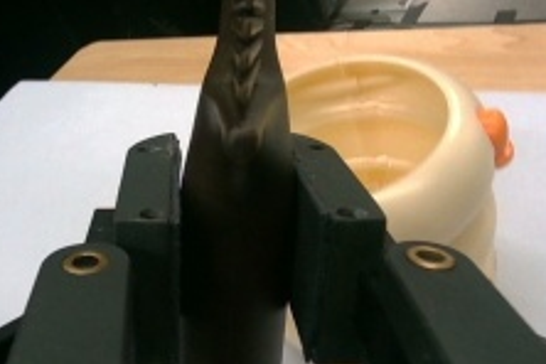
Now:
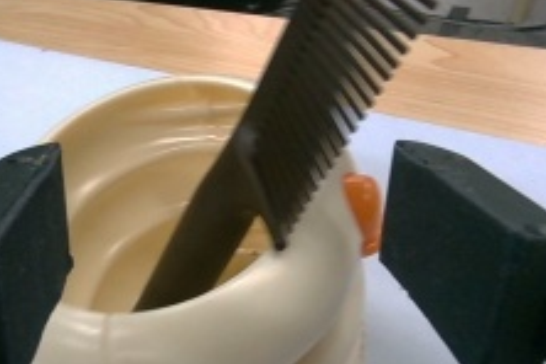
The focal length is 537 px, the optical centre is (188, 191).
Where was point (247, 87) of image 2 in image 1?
[382, 62]
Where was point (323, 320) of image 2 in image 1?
[479, 202]
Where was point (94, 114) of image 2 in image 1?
hidden
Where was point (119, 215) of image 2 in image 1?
hidden
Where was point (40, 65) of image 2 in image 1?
[156, 95]
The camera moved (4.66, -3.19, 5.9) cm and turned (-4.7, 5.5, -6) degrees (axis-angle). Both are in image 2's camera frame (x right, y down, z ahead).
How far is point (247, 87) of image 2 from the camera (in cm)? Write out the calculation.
In image 1: (382, 62)
Lens distortion: small
Without the rotation = (382, 62) rotated by (4.7, -5.5, 6) degrees = (343, 38)
Shift in x = 343 − 247 = 96 px
Pixels from centre = 343 − 188 = 155 px
Depth = (focal length × move right − pixels from centre × move ahead) ÷ shift = (537 × 4.66 − 155 × 5.9) ÷ 96 = (2502.42 − 914.5) ÷ 96 = 1587.92 ÷ 96 = 16.5 cm
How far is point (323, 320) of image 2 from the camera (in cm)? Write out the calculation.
In image 1: (479, 202)
Lens distortion: small
Without the rotation = (479, 202) rotated by (4.7, -5.5, 6) degrees = (415, 185)
Shift in y = 185 − 320 = -135 px
Pixels from centre = 185 − 191 = -6 px
Depth = (focal length × move down − pixels from centre × move ahead) ÷ shift = (537 × (-3.19) − (-6) × 5.9) ÷ (-135) = (-1713.03 − (-35.4)) ÷ (-135) = -1677.63 ÷ (-135) = 12.4 cm
